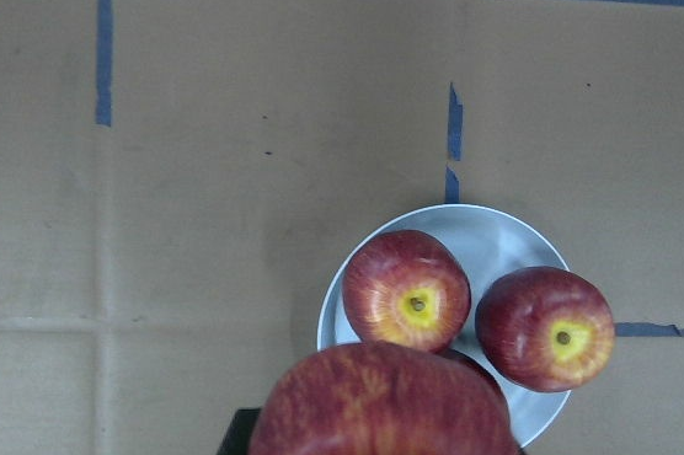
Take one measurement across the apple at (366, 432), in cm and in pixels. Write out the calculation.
Physical span ≈ 5.7 cm
Opposite edges: (252, 432), (511, 432)
Span in the image = 511 − 252 = 259 px
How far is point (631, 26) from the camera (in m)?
0.40
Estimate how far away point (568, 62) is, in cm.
39.5
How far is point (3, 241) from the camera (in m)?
0.37
